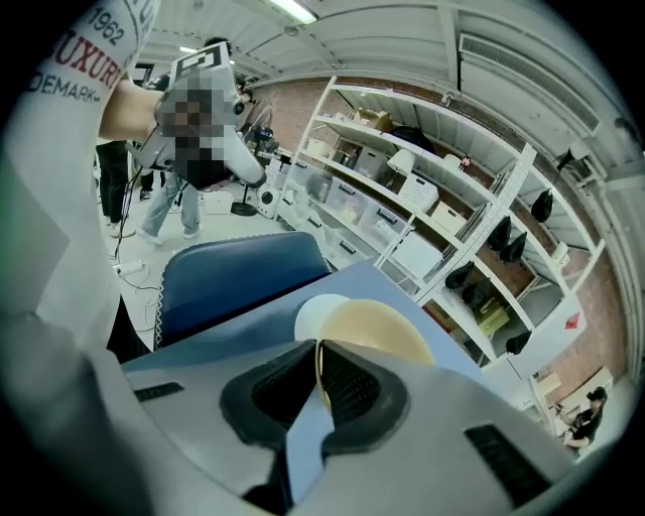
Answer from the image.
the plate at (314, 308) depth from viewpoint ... 213 mm
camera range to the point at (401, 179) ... 1302 mm
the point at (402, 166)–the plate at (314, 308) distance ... 1309 mm
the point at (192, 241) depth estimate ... 1148 mm
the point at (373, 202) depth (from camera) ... 1134 mm
